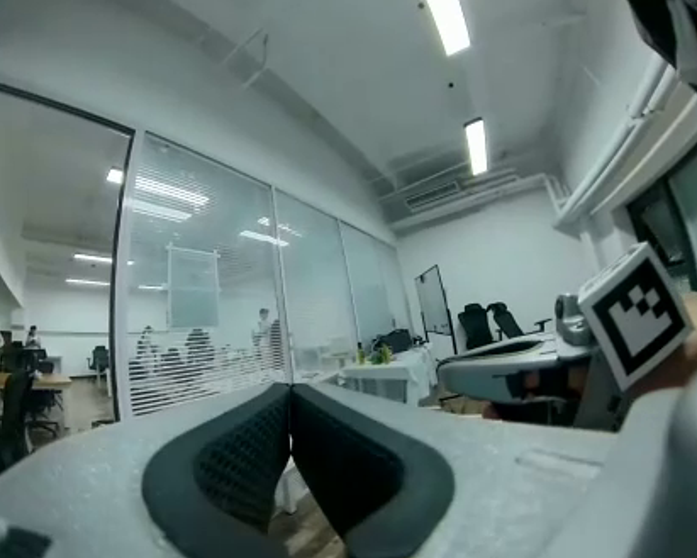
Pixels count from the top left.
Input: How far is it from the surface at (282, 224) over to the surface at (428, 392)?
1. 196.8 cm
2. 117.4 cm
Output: 1. 196.8 cm
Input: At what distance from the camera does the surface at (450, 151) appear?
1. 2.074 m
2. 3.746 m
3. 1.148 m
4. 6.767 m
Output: 2. 3.746 m
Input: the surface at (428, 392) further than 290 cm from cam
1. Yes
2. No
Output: 2. No
